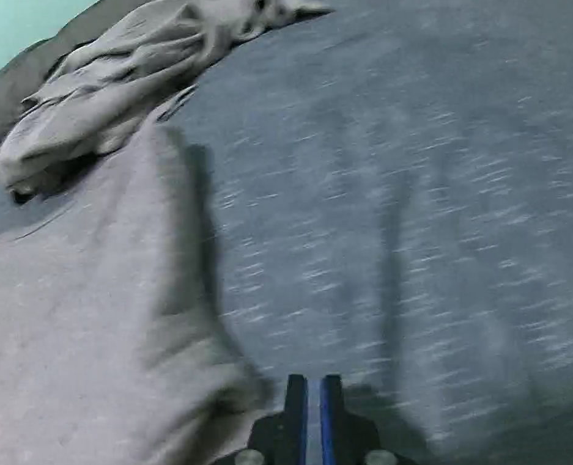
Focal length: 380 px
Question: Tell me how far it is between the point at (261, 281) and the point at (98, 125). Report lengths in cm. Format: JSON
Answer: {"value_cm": 29.4}

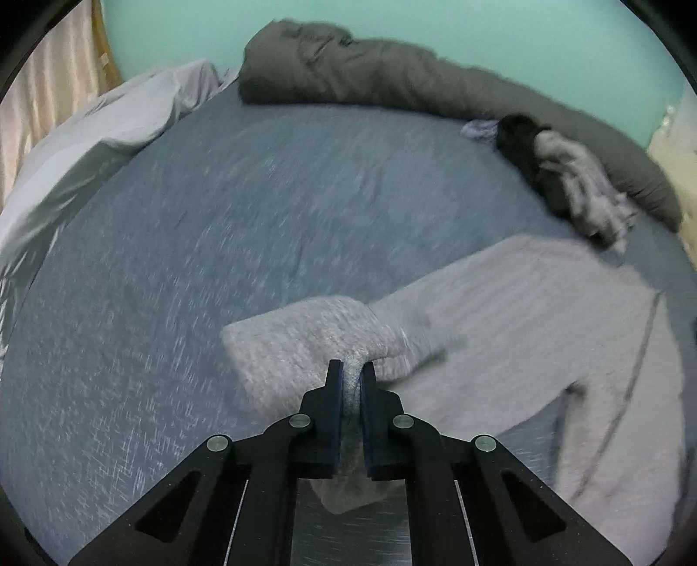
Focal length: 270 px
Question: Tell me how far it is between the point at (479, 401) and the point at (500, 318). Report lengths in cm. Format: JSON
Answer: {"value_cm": 9.7}

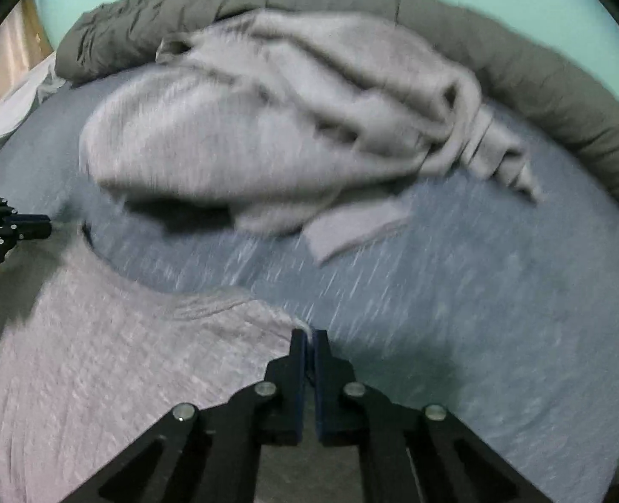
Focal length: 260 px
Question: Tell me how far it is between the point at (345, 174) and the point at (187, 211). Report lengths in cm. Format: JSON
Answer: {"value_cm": 12.1}

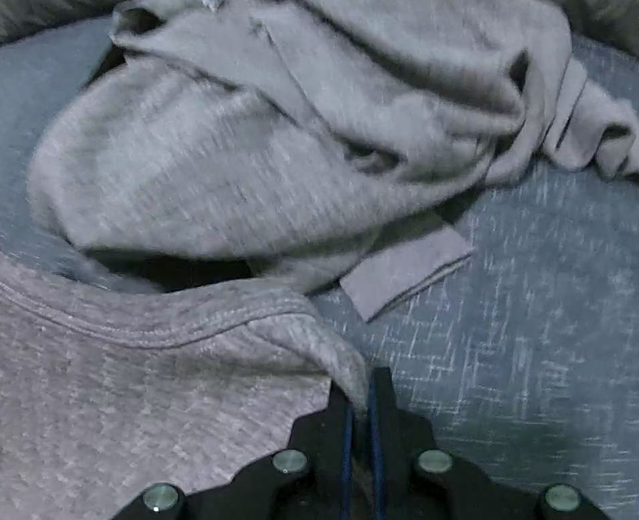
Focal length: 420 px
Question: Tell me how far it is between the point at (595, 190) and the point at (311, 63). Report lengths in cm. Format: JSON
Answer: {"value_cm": 21.7}

